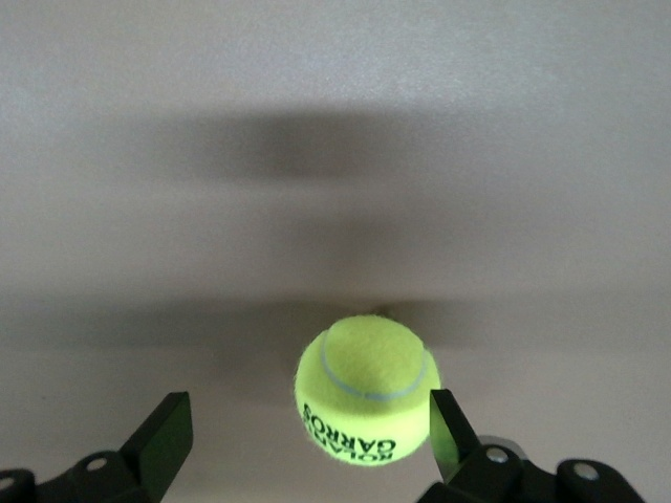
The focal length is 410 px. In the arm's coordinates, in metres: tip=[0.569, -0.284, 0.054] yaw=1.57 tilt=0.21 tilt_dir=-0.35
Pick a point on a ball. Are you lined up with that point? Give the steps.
Ball: at (368, 390)
Spot straight below the gripper: (315, 380)
Offset right in the picture: about 0.023 m
Offset up in the picture: about 0.000 m
Picture right, in the arm's axes = (cos(yaw), sin(yaw)) = (cos(1.57), sin(1.57)) = (0.001, 1.000)
Picture up, in the arm's axes = (-sin(yaw), cos(yaw)) = (-1.000, 0.001)
Move = offset right * picture right + offset up * picture up = 0.023 * (0.001, 1.000) + 0.000 * (-1.000, 0.001) = (0.000, 0.023) m
Goal = tip + move = (0.569, -0.284) + (0.000, 0.023) = (0.569, -0.261) m
Distance to move = sqrt(0.000^2 + 0.023^2) = 0.023 m
Lined up (within 0.02 m)? 0.023 >= 0.02, so no
